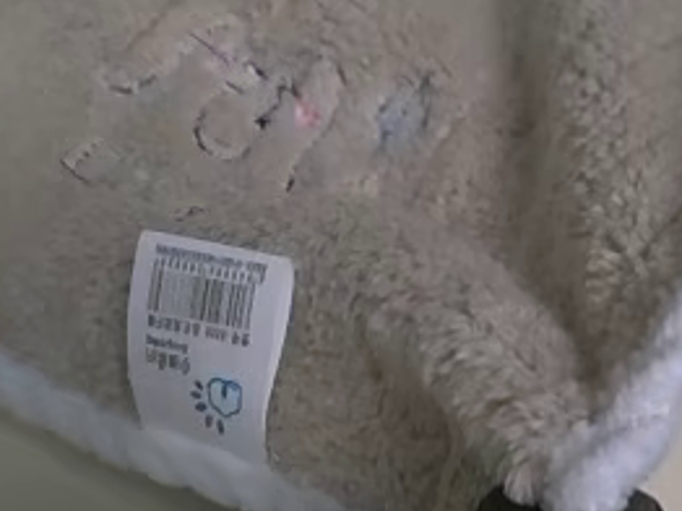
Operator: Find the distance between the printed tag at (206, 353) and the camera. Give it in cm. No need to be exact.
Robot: 16
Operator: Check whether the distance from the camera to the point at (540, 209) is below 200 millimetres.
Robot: Yes.
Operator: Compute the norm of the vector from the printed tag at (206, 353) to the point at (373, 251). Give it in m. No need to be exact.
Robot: 0.03
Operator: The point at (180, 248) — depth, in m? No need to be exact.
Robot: 0.17
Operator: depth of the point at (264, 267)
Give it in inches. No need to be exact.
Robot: 6
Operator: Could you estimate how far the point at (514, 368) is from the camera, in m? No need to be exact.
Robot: 0.12
